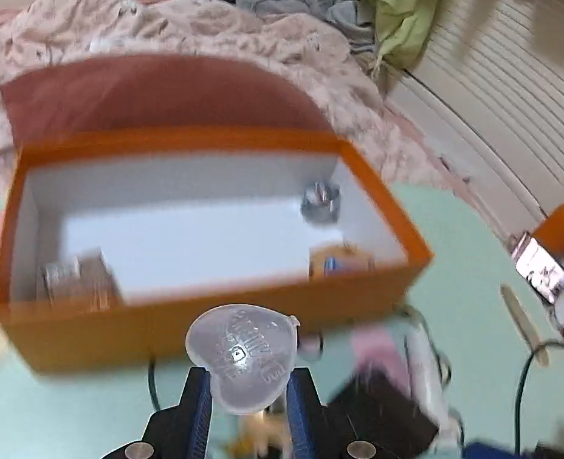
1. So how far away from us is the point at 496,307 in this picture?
0.307 metres
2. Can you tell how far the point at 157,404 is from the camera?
0.173 metres
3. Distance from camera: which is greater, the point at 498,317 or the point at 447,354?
the point at 498,317
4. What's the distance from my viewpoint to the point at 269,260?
0.266 metres
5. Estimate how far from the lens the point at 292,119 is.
0.337 metres
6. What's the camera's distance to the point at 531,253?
0.576 metres
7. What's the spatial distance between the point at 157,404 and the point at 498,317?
0.297 metres
